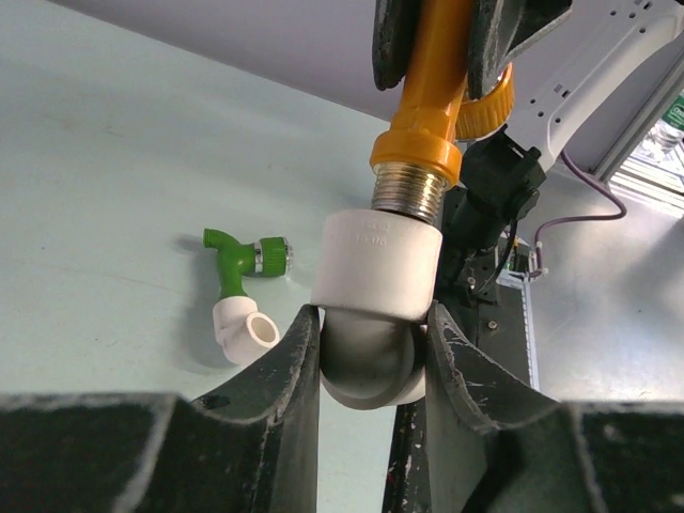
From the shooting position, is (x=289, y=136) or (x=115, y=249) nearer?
(x=115, y=249)

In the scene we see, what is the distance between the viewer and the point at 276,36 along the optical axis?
0.769 metres

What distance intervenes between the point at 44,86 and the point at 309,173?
339 millimetres

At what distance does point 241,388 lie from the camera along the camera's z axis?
78mm

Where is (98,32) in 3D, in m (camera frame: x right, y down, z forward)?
(-0.359, -0.333, 0.716)

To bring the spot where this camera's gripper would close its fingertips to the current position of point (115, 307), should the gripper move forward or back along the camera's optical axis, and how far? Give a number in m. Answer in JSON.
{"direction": "forward", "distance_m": 0.264}

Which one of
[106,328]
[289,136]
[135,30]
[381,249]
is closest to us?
[381,249]

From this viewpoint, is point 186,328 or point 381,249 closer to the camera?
point 381,249

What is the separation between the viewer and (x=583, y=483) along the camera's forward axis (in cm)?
2.9

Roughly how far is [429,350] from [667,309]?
63.6cm

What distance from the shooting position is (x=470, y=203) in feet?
1.698

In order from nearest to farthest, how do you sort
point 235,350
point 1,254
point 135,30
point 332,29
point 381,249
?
point 381,249 → point 235,350 → point 1,254 → point 332,29 → point 135,30

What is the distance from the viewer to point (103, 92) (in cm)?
61.7

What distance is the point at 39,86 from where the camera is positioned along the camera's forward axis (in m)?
0.597

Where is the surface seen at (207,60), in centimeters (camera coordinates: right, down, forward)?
(-20.6, -30.5, 73.4)

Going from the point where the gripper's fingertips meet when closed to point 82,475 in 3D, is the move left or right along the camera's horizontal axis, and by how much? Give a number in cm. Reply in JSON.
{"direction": "left", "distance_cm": 2.9}

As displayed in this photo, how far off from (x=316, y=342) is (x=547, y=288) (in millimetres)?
507

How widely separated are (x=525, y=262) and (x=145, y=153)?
479mm

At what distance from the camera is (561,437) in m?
0.031

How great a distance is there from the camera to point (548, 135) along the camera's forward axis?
444 mm

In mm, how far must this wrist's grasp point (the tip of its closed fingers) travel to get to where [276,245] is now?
314

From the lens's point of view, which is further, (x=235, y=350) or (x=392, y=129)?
(x=235, y=350)

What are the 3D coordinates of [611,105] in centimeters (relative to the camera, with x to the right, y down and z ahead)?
(44.5, -25.0, 71.4)

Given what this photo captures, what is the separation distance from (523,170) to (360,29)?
0.422 metres

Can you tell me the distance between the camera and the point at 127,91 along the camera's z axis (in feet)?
2.065

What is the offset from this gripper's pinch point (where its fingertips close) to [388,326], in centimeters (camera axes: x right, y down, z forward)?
(0.1, 0.1, -2.2)

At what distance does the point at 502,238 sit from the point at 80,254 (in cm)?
47.2
